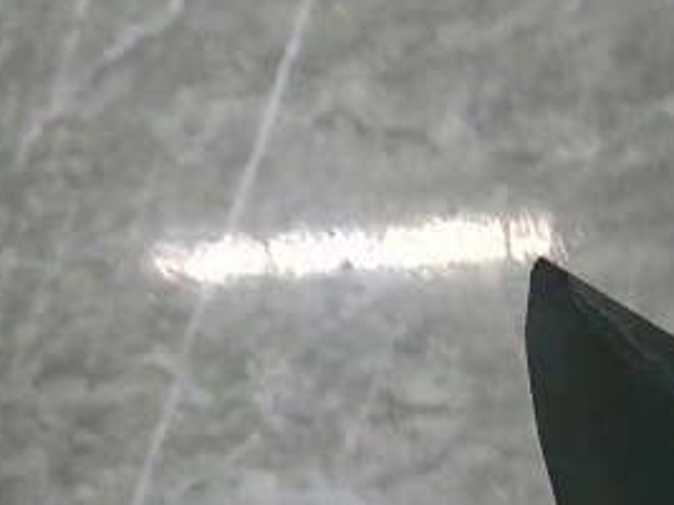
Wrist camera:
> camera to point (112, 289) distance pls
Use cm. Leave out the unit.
38.5
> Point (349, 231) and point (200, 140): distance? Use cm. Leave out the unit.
7.3
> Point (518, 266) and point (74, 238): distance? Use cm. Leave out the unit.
18.1
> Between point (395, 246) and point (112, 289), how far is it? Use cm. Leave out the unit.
11.9
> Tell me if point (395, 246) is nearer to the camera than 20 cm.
No
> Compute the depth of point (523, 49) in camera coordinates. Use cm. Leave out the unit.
32.1
